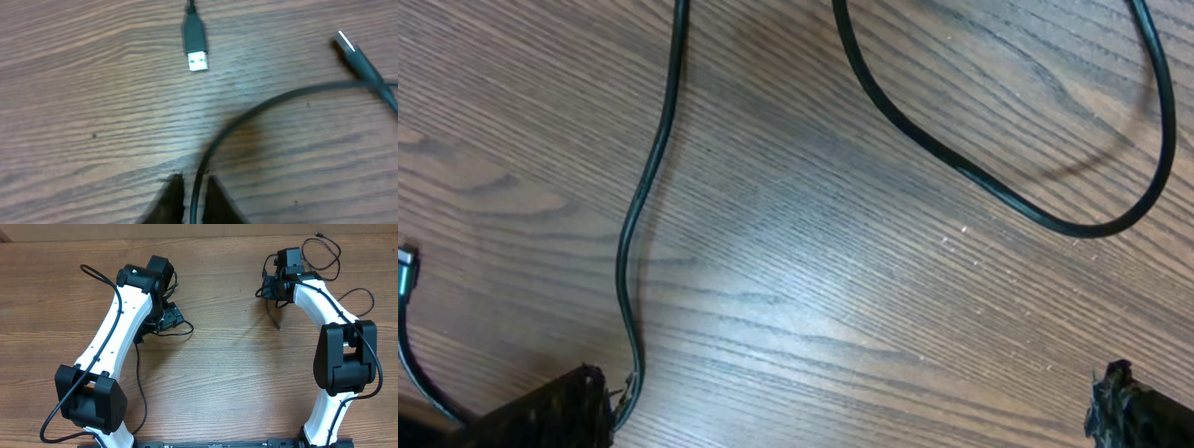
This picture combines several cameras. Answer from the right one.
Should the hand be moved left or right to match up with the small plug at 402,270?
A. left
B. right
A

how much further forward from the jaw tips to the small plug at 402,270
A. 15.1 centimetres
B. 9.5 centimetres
A

